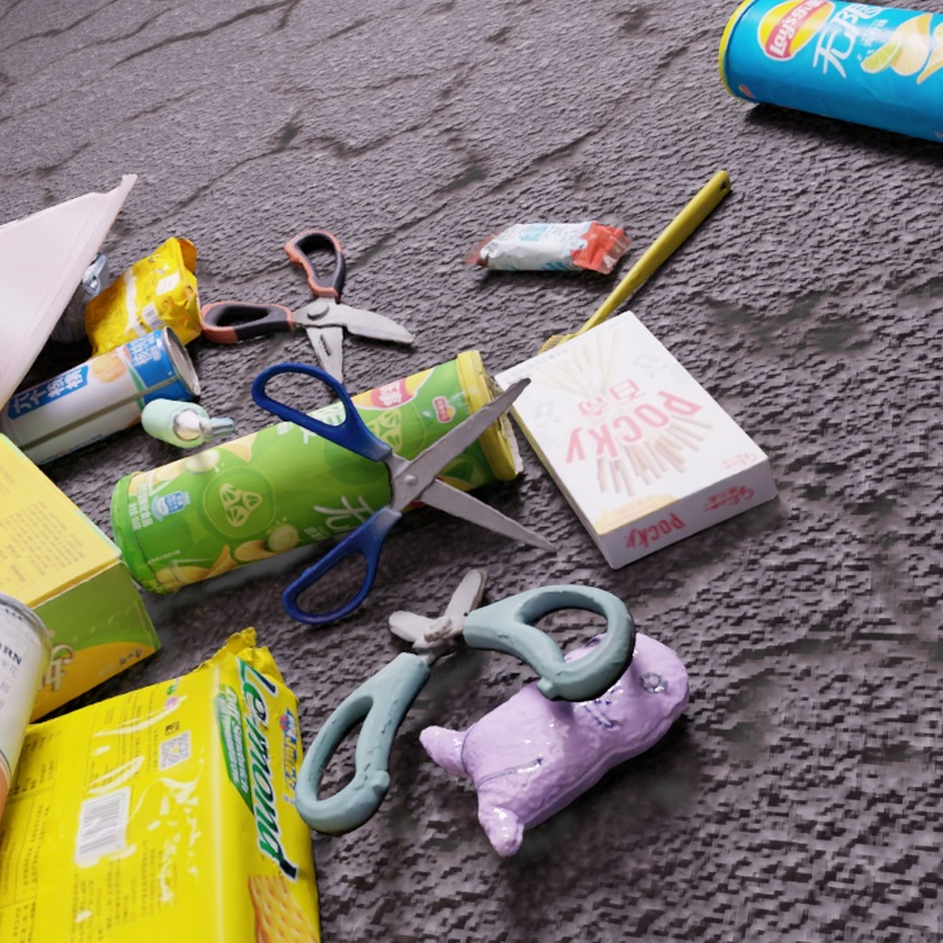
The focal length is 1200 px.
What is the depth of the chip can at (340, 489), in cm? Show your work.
Opposite edges: (109, 521), (506, 386)
Physical size across the line of sight ≈ 22.7 cm
Apparent size = √((506 − 109)² + (521 − 386)²) = 419 px
Depth = focal length × physical size ÷ apparent size = 1200 × 22.7 ÷ 419 = 65.0 cm
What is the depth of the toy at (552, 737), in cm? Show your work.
Opposite edges: (477, 817), (686, 669)
Physical size across the line of sight ≈ 10.4 cm
Apparent size = √((686 − 477)² + (817 − 669)²) = 256 px
Depth = focal length × physical size ÷ apparent size = 1200 × 10.4 ÷ 256 = 48.8 cm
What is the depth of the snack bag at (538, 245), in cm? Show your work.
Opposite edges: (480, 242), (629, 248)
Physical size across the line of sight ≈ 9.6 cm
Apparent size = √((629 − 480)² + (248 − 242)²) = 149 px
Depth = focal length × physical size ÷ apparent size = 1200 × 9.6 ÷ 149 = 77.3 cm
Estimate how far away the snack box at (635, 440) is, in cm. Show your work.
Opposite edges: (575, 336), (701, 530)
Physical size across the line of sight ≈ 11.8 cm
Apparent size = √((701 − 575)² + (530 − 336)²) = 231 px
Depth = focal length × physical size ÷ apparent size = 1200 × 11.8 ÷ 231 = 61.3 cm
